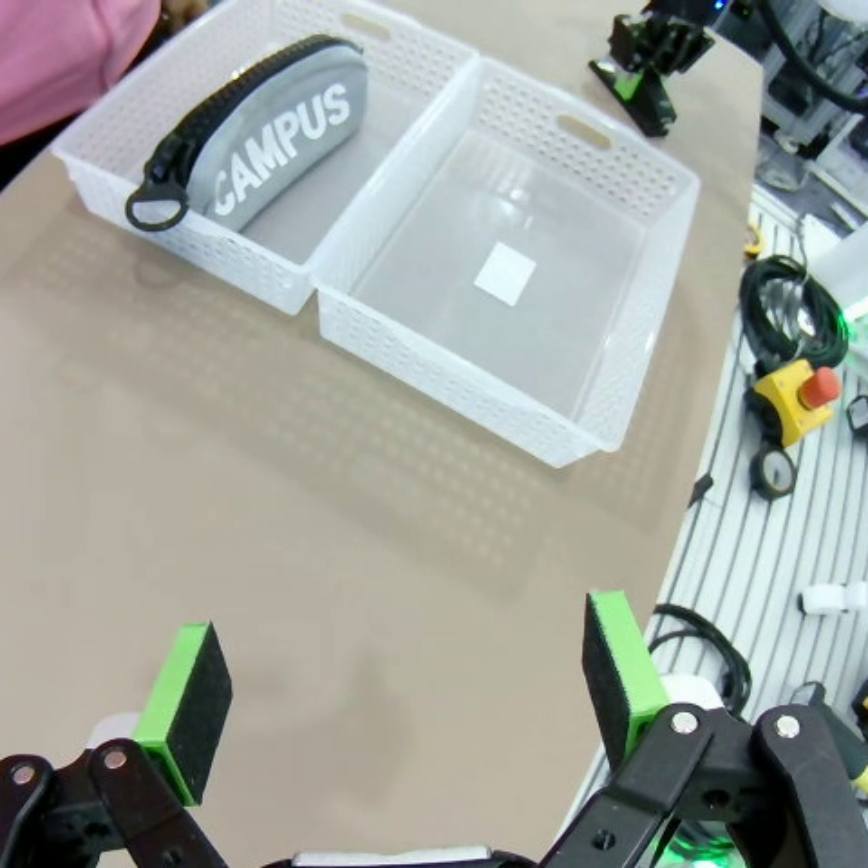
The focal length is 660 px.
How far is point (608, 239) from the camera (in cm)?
51.5
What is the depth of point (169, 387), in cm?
43.0
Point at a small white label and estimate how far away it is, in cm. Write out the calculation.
Location: (505, 275)
Edge pixels: (484, 263), (524, 284)
Size in pixels = sqrt((524 - 484)^2 + (284 - 263)^2) = 45 px
Real size ≈ 3.5 cm
Distance = focal length * real size / size in pixels = 660 * 3.5 / 45 = 51.3 cm
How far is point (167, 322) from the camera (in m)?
0.446
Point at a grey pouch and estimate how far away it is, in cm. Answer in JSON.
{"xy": [259, 131], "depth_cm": 43.9}
